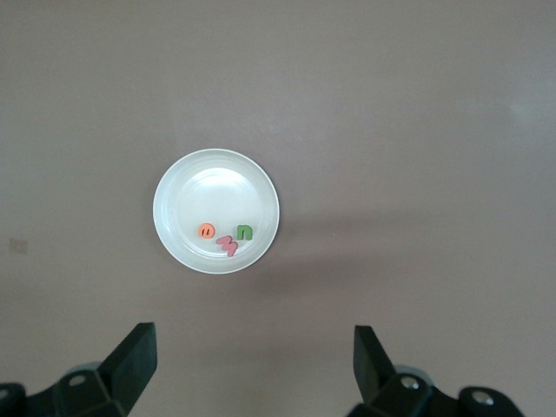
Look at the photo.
Operator: distance the surface at (166,103) and the surface at (336,383)
Use centimetres. Format: JSON
Robot: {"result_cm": 54.7}
Operator: Estimate the distance between the camera and the beige plate at pixel (201,186). Use centimetres. Format: JSON
Robot: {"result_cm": 54.0}
Operator: What's the camera's distance to the surface at (203,85)? Use centimetres. Format: JSON
Robot: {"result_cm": 52.5}
Operator: How far is the surface at (76,319) located from the beige plate at pixel (201,186)? Use centimetres. Format: JSON
Robot: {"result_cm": 31.9}
Operator: Looking at this photo, what's the depth of the surface at (430,236)? Use centimetres. Format: JSON
Robot: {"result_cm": 55.2}
